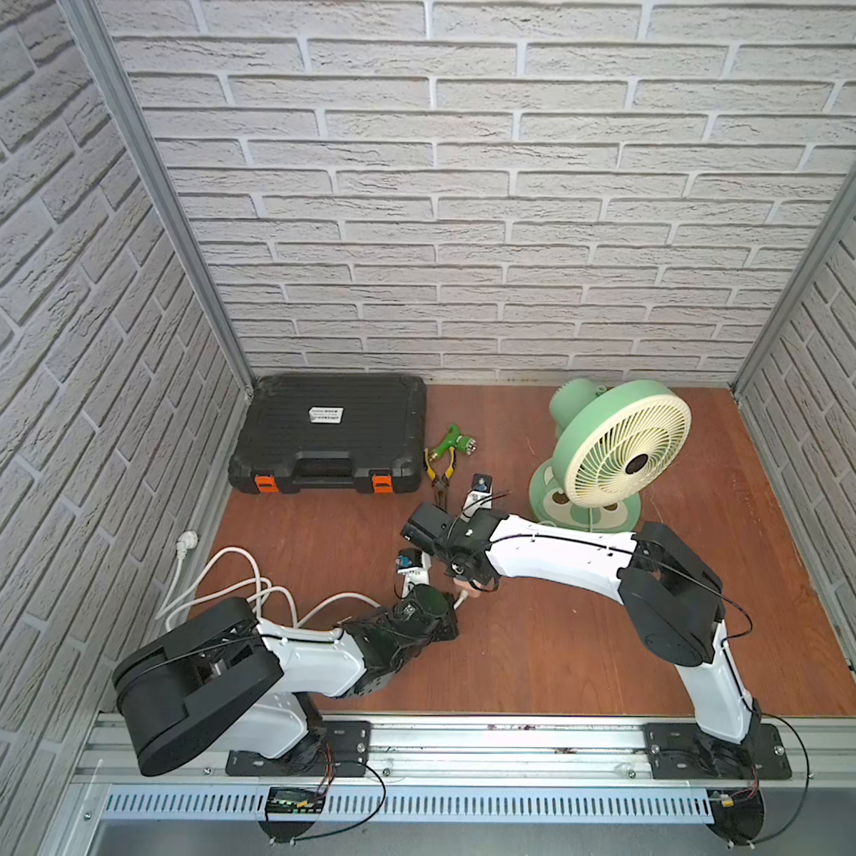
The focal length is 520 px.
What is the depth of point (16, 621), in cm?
62.9
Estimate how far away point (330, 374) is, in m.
1.237
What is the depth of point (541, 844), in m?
0.690
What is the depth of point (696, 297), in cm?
108.6
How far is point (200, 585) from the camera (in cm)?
90.8
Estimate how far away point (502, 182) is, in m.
0.901
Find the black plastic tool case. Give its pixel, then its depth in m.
(310, 432), 1.058 m
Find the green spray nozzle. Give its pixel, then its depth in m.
(454, 437), 1.094 m
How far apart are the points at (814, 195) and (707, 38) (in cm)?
35.6
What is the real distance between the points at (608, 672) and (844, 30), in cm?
100.8
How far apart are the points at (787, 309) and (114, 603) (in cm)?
134.2
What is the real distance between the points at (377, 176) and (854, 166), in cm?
80.7
